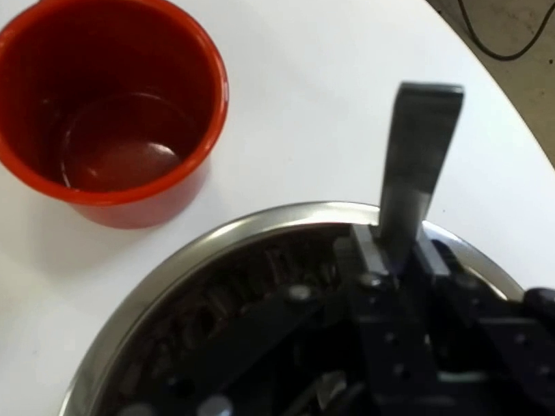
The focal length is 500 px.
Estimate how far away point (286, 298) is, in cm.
11.8
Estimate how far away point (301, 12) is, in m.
0.310
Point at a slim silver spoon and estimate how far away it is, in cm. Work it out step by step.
Pixel: (422, 139)
Edge pixels: (384, 168), (437, 181)
Apparent size = sqrt((437 - 384)^2 + (181 - 168)^2) = 55 px
Real size: about 1.5 cm
Distance = focal length * real size / apparent size = 500 * 1.5 / 55 = 13.6 cm
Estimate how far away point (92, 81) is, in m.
0.249
